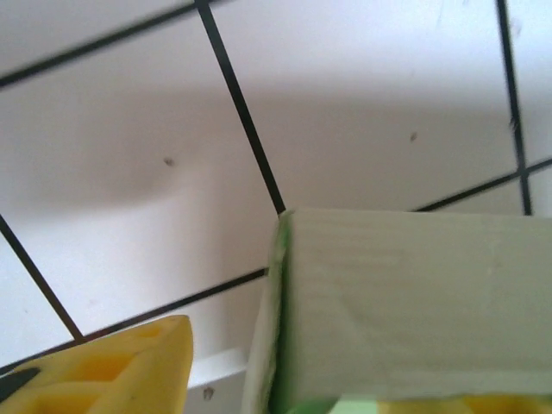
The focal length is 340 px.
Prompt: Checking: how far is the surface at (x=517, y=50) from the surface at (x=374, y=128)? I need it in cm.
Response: 6.0 cm

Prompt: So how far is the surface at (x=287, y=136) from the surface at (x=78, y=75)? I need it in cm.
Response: 7.5 cm

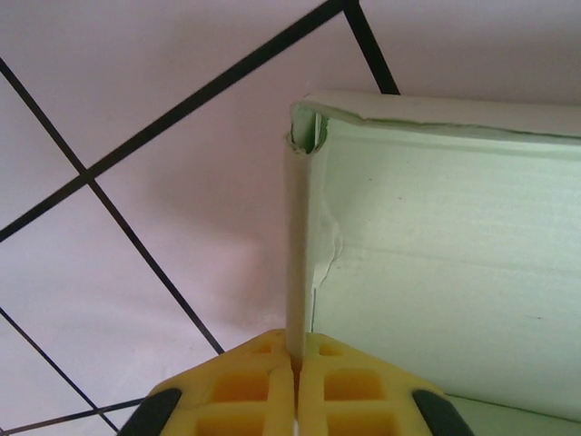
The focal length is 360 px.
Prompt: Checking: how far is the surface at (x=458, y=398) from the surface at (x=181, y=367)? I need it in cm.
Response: 11.3 cm

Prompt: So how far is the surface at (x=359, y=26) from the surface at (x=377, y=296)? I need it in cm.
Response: 7.6 cm

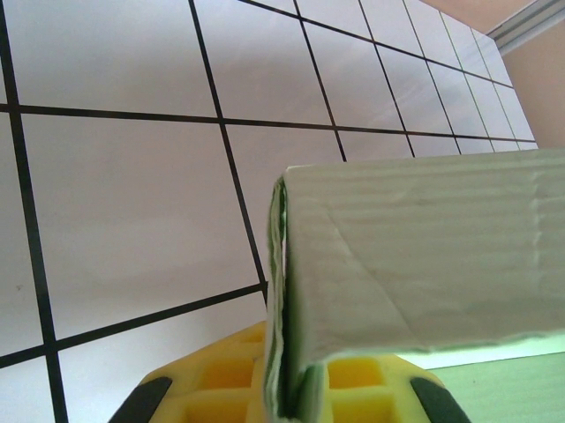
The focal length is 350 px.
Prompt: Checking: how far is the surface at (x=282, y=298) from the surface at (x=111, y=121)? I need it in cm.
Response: 13.9 cm

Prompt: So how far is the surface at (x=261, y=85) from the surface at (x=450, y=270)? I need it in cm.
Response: 19.9 cm

